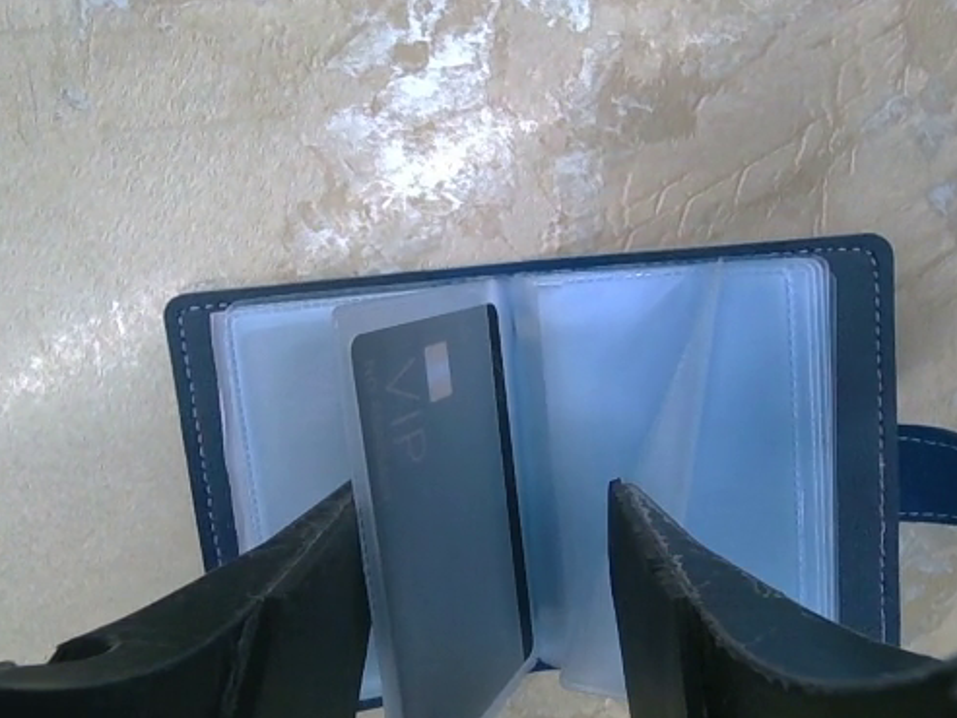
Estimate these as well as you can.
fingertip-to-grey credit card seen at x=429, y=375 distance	1.0 in
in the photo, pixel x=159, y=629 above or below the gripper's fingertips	below
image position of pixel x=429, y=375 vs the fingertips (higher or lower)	higher
